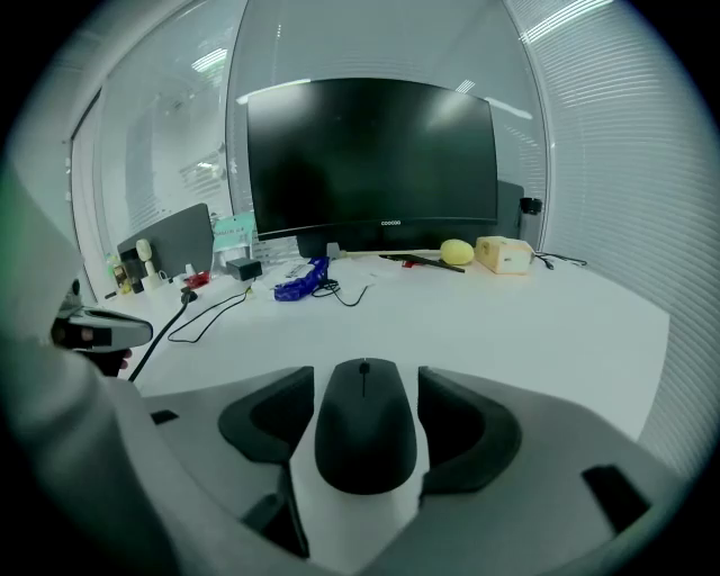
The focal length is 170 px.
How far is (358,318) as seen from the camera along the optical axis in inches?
9.13

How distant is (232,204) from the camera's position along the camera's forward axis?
44.0 centimetres

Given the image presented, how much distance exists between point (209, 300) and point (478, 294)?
1.780 ft

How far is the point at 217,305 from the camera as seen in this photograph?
286 mm

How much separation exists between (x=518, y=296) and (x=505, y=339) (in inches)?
5.63

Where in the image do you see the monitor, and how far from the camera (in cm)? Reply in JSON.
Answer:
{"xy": [372, 156], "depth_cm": 30.7}

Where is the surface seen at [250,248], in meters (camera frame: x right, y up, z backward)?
(-0.344, 0.117, -0.455)

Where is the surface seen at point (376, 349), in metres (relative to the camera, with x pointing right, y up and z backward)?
(0.014, -0.068, -0.179)

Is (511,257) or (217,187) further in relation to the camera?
(217,187)

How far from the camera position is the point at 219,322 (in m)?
0.23

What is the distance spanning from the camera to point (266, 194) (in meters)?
0.31

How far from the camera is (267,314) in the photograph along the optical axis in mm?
254

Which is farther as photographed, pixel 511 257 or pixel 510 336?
pixel 511 257

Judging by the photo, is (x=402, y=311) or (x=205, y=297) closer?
(x=402, y=311)

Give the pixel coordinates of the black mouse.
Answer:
[363, 433]

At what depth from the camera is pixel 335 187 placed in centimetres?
32.5

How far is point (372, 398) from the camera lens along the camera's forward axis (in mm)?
98

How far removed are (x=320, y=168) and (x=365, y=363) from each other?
0.37 metres

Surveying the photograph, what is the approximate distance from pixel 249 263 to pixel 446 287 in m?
0.39
